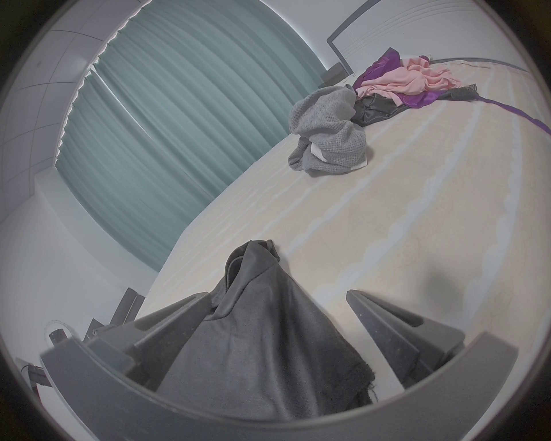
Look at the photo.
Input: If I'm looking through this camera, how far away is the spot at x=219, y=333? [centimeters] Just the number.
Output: 13.8
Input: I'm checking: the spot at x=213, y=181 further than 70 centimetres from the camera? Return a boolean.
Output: true
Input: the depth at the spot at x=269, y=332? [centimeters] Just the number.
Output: 10.0
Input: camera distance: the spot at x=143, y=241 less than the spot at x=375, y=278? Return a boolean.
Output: false
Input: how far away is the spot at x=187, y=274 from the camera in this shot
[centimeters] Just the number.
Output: 36.0
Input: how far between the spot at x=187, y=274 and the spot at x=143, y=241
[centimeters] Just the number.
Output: 202.9
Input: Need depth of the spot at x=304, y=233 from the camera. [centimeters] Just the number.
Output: 17.7
